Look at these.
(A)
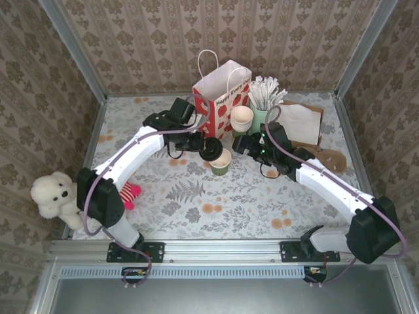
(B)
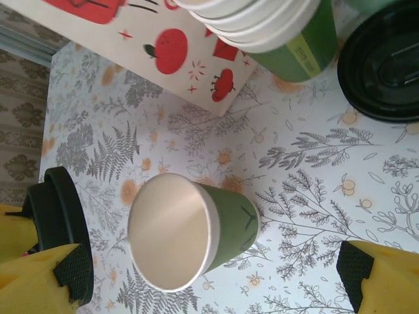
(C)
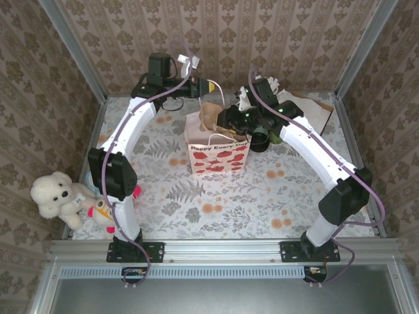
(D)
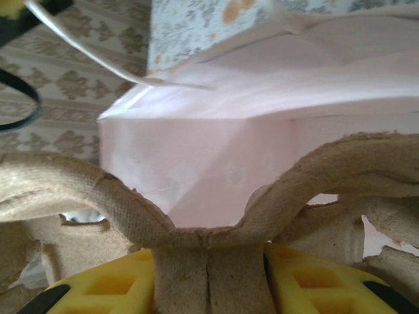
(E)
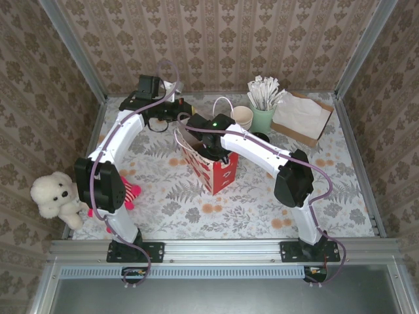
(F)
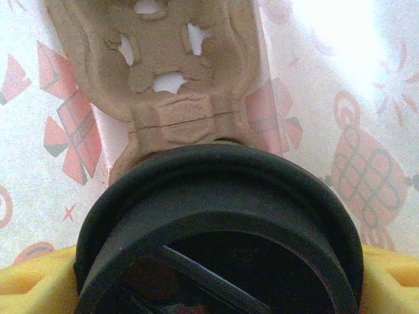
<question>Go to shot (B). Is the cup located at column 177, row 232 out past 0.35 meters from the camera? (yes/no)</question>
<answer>No</answer>
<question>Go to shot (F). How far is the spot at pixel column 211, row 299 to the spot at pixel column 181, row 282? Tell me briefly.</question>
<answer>It comes to 0.009 meters.</answer>
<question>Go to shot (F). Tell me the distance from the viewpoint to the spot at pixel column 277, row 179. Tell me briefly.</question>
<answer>Depth: 0.068 meters.</answer>
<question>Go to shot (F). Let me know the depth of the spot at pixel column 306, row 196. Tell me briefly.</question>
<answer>I'd say 0.070 meters.</answer>
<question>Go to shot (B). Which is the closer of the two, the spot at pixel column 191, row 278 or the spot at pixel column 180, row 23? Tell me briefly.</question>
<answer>The closer one is the spot at pixel column 191, row 278.</answer>
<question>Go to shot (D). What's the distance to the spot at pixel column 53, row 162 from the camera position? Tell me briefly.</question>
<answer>Approximately 0.075 meters.</answer>
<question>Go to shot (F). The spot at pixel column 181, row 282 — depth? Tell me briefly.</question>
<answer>0.069 meters from the camera.</answer>
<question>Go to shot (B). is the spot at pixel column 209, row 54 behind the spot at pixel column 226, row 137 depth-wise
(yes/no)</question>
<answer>No</answer>
